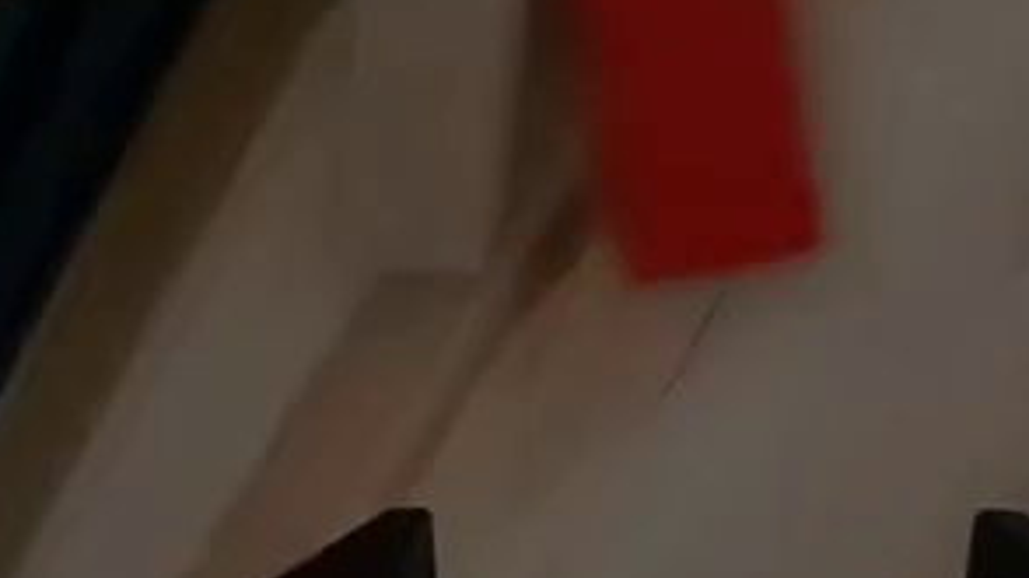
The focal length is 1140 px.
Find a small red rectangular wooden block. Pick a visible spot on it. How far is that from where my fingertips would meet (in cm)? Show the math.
Where the fingertips would meet: at (715, 570), depth ≈ 11.0 cm
Small red rectangular wooden block: at (687, 54), depth ≈ 15.9 cm
Ahead = object depth - fingertip depth = 15.9 - 11.0 = 4.9 cm
Right of the fingertips ≈ 0.1 cm
Down from the fingertips ≈ -6.4 cm
Straight-line distance = √(ahead² + right² + down²) = √(4.9² + 0.1² + (-6.4)²) = 8.1 cm
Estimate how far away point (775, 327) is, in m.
0.18
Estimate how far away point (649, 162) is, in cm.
16.3
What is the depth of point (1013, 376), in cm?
18.6
